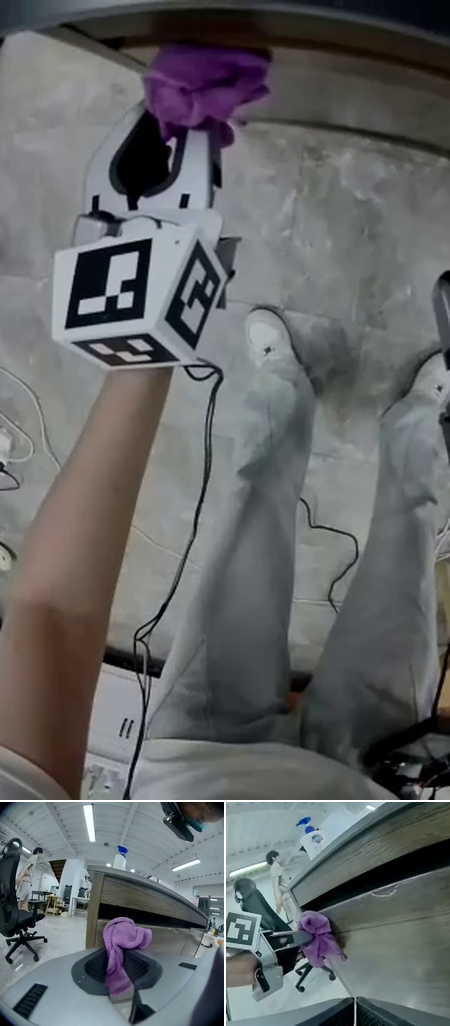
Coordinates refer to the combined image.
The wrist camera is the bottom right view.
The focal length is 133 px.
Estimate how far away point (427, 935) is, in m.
0.187
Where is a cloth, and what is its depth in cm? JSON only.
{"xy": [319, 938], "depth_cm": 30.8}
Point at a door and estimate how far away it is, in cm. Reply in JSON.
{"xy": [424, 938], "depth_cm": 19.2}
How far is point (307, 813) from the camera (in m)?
2.494
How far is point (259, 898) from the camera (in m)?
0.848
